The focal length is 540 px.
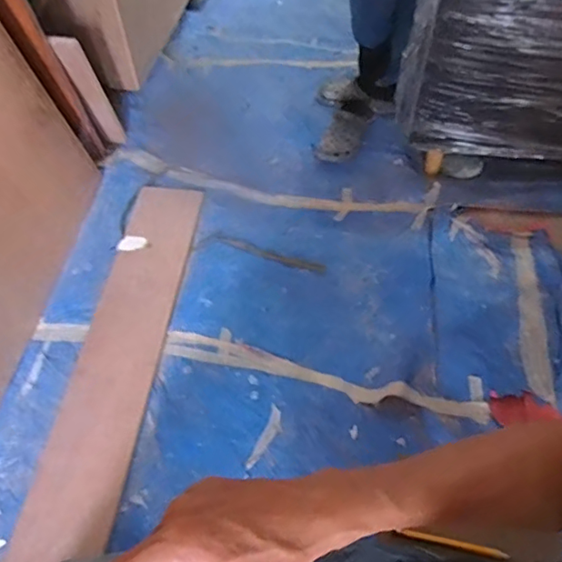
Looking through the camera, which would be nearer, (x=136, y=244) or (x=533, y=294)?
(x=533, y=294)

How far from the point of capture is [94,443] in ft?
3.714

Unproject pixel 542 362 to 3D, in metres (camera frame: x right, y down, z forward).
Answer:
(0.566, 0.176, 1.179)

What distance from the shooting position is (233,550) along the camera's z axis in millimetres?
304

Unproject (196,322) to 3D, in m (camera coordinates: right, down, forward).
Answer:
(-0.198, 0.097, 1.279)

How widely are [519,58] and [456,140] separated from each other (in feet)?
0.779

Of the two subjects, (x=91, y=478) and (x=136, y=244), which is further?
(x=136, y=244)

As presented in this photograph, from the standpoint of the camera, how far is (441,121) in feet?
4.360

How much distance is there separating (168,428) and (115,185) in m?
0.757

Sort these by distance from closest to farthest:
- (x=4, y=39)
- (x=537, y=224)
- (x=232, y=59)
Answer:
1. (x=4, y=39)
2. (x=537, y=224)
3. (x=232, y=59)

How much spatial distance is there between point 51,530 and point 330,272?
81.3cm

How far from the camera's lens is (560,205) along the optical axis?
1.448m

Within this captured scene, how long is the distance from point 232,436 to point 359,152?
0.916m

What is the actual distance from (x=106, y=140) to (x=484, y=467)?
1535 mm

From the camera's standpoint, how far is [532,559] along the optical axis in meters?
0.598

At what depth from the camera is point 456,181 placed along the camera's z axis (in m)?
1.526

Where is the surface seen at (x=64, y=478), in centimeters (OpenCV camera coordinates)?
(-43.8, 39.9, 109.9)

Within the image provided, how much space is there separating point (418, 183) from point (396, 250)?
24.6 centimetres

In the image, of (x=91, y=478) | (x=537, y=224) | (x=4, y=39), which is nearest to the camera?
(x=91, y=478)

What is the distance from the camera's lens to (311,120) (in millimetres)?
1773

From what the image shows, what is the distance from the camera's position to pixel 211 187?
5.097 feet

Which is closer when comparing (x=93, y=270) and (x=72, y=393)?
(x=72, y=393)

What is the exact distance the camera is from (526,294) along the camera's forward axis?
129.2 centimetres
